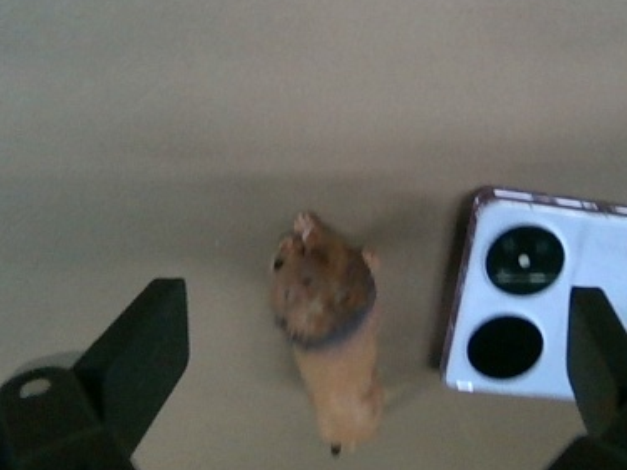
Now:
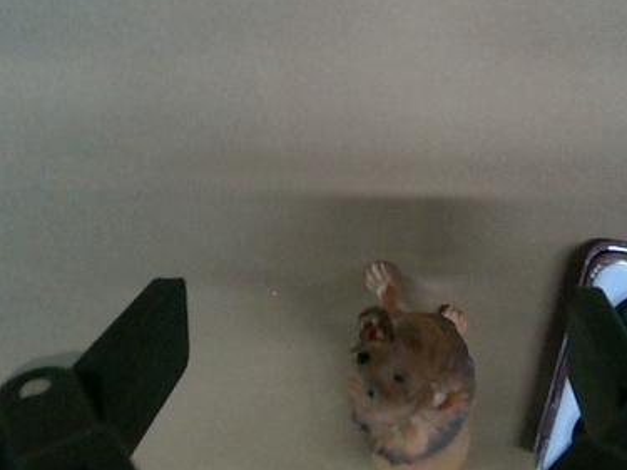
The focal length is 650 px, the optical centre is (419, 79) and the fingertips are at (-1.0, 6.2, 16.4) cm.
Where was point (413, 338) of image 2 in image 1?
[320, 255]
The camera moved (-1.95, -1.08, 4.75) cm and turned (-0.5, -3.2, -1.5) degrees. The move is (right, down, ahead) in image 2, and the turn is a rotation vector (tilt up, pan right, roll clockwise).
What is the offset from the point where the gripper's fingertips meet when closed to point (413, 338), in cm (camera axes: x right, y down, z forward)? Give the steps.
Match in image 1: (320, 255)
Lens distortion: small
Corrected for the turn = (320, 255) rotated by (0.5, 3.2, 1.5) degrees = (353, 246)
Disparity in y = 246 - 338 = -92 px
Pixels from centre = 246 - 79 = 167 px
Depth = (focal length · move down - pixels from centre · move ahead) / disparity = (650 · (-1.08) - 167 · 4.75) / (-92) = (-702 - 793.25) / (-92) = -1495.25 / (-92) = 16.3 cm
Right of the camera = (x - centre x) · depth / focal length = (413 - 419) · 16.3 / 650 = -0.2 cm
Down from the camera = (y - centre y) · depth / focal length = (338 - 79) · 16.3 / 650 = 6.5 cm
Offset = (right, down, depth) - fingertips = (-0.2, 6.5, 16.3) - (-1.0, 6.2, 16.4) = (0.8, 0.3, -0.1) cm
Between the fingers? yes
